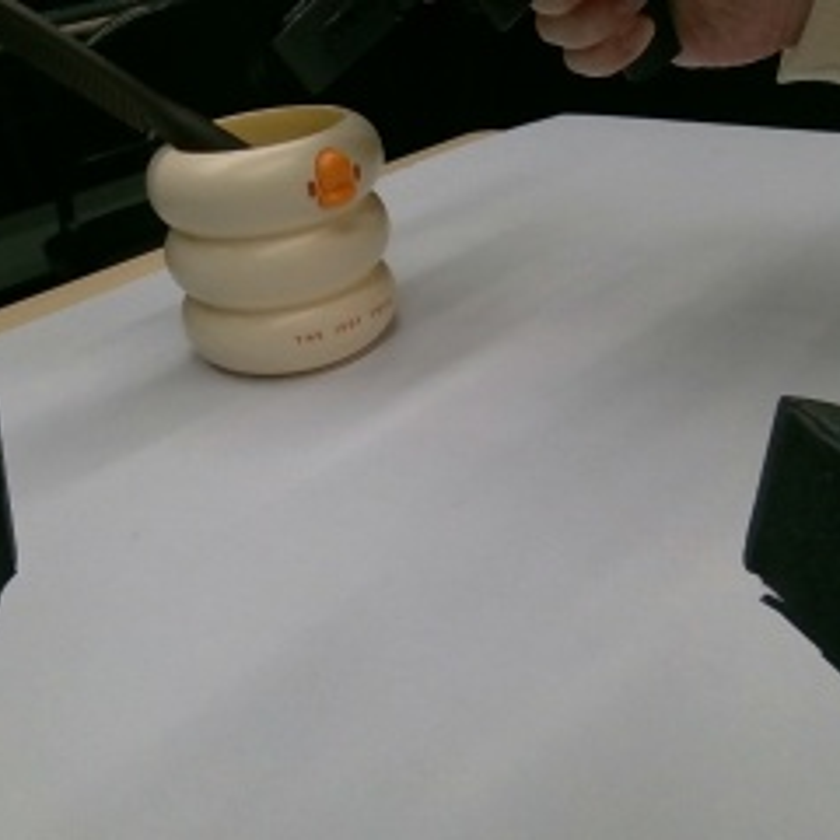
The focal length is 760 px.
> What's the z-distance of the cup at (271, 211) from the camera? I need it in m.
Approximately 0.294 metres.
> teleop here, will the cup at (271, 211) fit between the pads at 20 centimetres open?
Yes.
